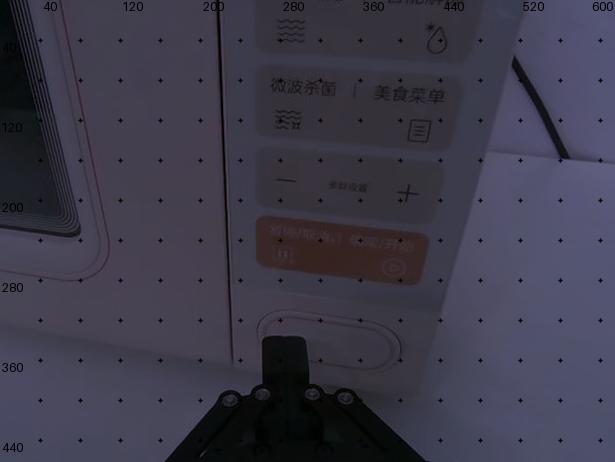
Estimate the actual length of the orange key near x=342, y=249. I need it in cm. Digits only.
5.9

